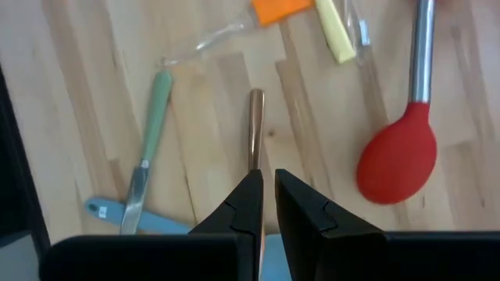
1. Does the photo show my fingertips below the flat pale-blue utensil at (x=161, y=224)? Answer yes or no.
No.
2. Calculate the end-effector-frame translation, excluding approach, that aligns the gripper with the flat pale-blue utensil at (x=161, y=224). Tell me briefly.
Approximately 10.7 cm to the left and 13.0 cm down.
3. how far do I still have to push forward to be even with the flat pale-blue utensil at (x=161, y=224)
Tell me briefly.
Estimated 13.1 cm.
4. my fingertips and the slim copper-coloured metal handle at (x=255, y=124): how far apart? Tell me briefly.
roughly 16.6 cm
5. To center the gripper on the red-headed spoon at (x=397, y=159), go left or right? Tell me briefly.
Right, judging by the image.
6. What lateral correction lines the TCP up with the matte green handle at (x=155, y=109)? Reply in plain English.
Roughly 11.1 cm to the left for the matte green handle at (x=155, y=109).
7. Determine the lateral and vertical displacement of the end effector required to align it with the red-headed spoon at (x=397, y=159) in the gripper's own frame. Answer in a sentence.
To center the red-headed spoon at (x=397, y=159) on the tool axis, the gripper moves 13.3 cm to the right and 4.9 cm down.
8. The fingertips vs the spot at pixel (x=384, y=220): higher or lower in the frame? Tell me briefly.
The fingertips are higher in the frame.
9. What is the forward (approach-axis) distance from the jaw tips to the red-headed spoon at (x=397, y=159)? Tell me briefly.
12.7 cm more.
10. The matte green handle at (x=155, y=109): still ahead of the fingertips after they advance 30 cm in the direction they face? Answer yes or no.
No.
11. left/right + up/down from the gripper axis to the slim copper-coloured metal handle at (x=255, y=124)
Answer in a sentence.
The alignment correction needed for the slim copper-coloured metal handle at (x=255, y=124) in the gripper's own frame is 0.3 cm to the left and 2.5 cm down.
